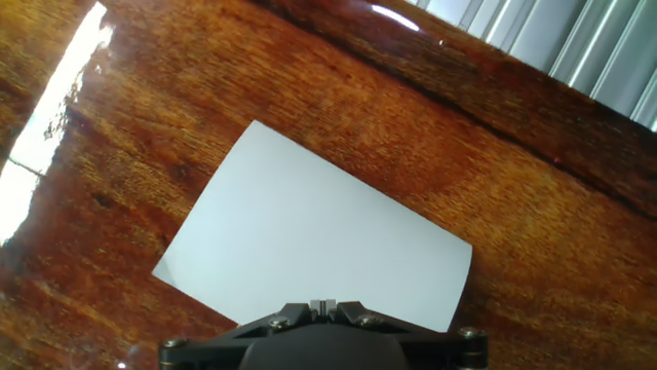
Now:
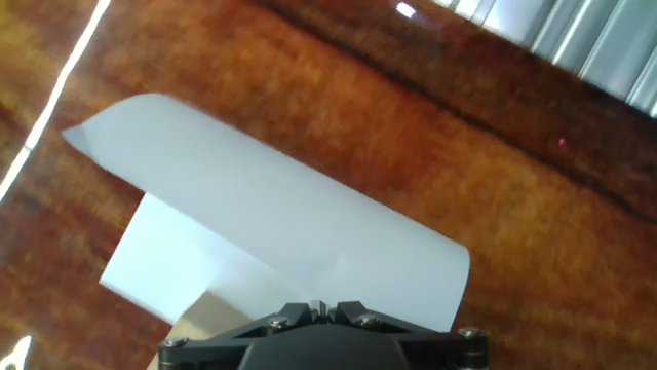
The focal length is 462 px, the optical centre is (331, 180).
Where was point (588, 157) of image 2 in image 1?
[600, 166]
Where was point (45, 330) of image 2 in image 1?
[117, 316]
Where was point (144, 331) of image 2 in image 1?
[207, 319]
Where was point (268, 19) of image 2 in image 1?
[325, 44]
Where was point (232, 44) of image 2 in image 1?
[293, 65]
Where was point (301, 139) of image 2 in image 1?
[352, 148]
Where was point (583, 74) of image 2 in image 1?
[594, 96]
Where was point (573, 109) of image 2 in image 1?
[586, 125]
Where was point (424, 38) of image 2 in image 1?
[459, 63]
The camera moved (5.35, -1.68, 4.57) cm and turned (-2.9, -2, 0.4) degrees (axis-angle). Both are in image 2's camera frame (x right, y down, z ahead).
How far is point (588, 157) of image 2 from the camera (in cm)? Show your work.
In image 1: (600, 166)
Lens distortion: small
Corrected for the turn = (600, 166) rotated by (2.9, 2, -0.4) degrees = (623, 140)
Disparity in x = 623 - 588 = 35 px
Pixels from centre = 623 - 331 = 292 px
Depth = (focal length * move right - pixels from centre * move ahead) / disparity = (462 * 5.35 - 292 * 4.57) / 35 = (2471.7 - 1334.44) / 35 = 1137.26 / 35 = 32.5 cm
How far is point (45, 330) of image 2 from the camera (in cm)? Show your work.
In image 1: (117, 316)
Lens distortion: small
Corrected for the turn = (117, 316) rotated by (2.9, 2, -0.4) degrees = (140, 290)
Disparity in x = 140 - 45 = 95 px
Pixels from centre = 140 - 331 = -191 px
Depth = (focal length * move right - pixels from centre * move ahead) / disparity = (462 * 5.35 - (-191) * 4.57) / 95 = (2471.7 - (-872.87)) / 95 = 3344.57 / 95 = 35.2 cm
